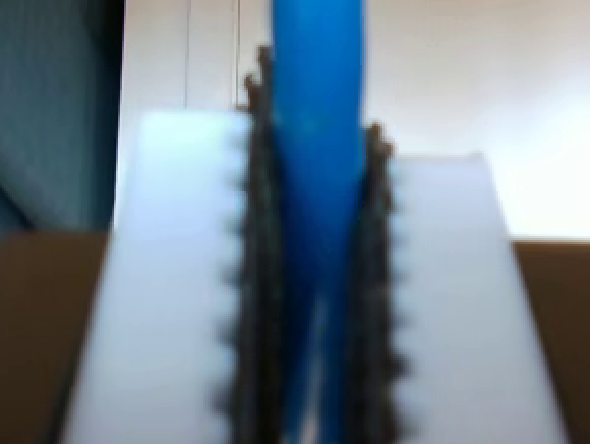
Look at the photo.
The photo places the surface at (428, 3) at a depth of 1.90 meters.
The estimated depth of the surface at (529, 229) from the camera is 1.77 meters.
In this photo, of the surface at (198, 1) and the surface at (51, 208), the more distant one is the surface at (198, 1).
The distance separating the surface at (428, 3) and the surface at (198, 1) is roughly 0.36 meters.
In this image, the depth of the surface at (102, 94) is roughly 1.86 meters.
The surface at (11, 82) sits 1.40 meters from the camera.
